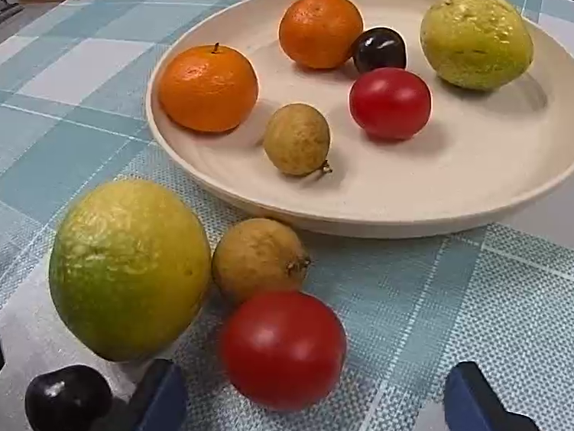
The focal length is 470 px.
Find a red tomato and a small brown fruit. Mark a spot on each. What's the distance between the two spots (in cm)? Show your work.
Red tomato: pixel (284, 350), depth ~ 11.3 cm
Small brown fruit: pixel (259, 259), depth ~ 13.6 cm
Offset in the image plane ~ 2.3 cm
Depth offset = 13.6 - 11.3 = 2.3 cm
Total distance = sqrt(offset in the image plane**2 + depth offset**2) = sqrt(2.3**2 + 2.3**2) = 3.3 cm
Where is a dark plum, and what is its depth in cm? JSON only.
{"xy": [68, 405], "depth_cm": 10.9}
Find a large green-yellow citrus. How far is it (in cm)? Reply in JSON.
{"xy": [129, 269], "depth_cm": 11.5}
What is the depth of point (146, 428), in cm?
8.7
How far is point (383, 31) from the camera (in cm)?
21.1
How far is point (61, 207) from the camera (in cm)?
19.9
